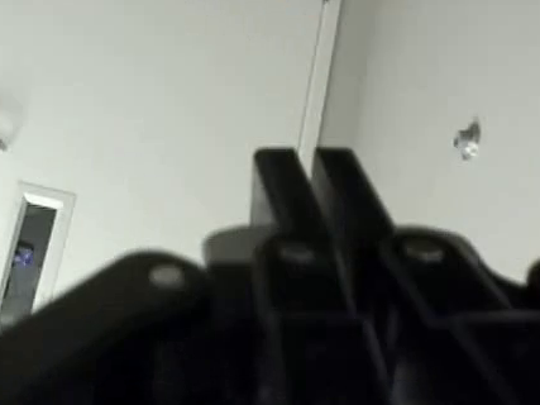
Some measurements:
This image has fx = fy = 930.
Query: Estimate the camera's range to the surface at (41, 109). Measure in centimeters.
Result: It's roughly 197.8 centimeters from the lens.
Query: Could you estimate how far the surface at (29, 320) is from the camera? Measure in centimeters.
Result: Approximately 11.0 centimeters.
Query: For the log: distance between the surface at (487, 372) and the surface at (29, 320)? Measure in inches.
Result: Best guess: 2.0 inches.
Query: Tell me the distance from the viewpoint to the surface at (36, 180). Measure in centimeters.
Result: It's roughly 195.4 centimeters from the lens.
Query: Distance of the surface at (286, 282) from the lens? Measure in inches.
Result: 4.8 inches or so.
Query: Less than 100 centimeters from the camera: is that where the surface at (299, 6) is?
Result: Nope.
